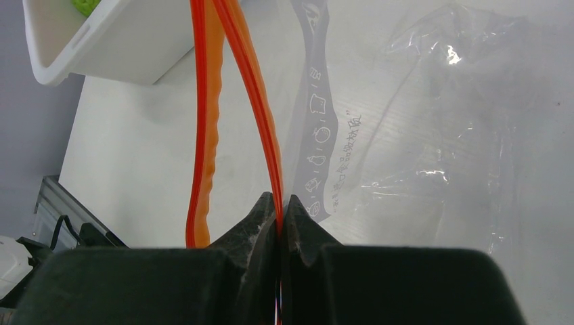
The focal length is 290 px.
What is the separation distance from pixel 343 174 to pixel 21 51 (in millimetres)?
610

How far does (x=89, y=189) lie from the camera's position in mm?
555

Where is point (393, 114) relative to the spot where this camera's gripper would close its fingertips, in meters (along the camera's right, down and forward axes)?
(0.112, -0.066, 0.144)

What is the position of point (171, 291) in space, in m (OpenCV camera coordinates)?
(-0.012, 0.014, 0.031)

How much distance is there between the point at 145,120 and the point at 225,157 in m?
0.183

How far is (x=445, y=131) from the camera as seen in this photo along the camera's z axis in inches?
10.64

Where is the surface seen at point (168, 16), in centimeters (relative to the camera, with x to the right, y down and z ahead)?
(-13.7, -17.0, 34.1)

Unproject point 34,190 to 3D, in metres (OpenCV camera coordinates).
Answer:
(-0.551, 0.065, 0.634)

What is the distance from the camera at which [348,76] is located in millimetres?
317

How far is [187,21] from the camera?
364 millimetres

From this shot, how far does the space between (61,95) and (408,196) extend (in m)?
0.673

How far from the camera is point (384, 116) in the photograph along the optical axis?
29.7cm

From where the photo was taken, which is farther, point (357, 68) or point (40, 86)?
point (40, 86)

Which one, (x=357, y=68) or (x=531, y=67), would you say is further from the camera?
(x=357, y=68)

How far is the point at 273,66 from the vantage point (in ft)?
1.193

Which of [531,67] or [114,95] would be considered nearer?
[531,67]

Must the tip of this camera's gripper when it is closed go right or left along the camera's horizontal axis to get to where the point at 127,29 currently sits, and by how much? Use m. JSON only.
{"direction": "left", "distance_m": 0.175}

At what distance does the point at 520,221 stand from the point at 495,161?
53 mm

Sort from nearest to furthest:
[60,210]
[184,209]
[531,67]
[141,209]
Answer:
[531,67] → [184,209] → [141,209] → [60,210]

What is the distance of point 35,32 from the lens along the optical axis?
1.225 feet

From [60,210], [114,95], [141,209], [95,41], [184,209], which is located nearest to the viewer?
[95,41]

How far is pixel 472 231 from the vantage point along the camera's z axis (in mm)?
257

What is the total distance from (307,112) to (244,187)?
0.417ft

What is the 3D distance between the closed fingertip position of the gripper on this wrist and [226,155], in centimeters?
25.9

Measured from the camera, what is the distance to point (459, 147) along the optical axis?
26.4 centimetres

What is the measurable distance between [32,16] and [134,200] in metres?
0.289

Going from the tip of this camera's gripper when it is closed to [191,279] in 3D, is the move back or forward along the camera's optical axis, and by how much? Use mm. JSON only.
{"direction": "back", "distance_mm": 115}
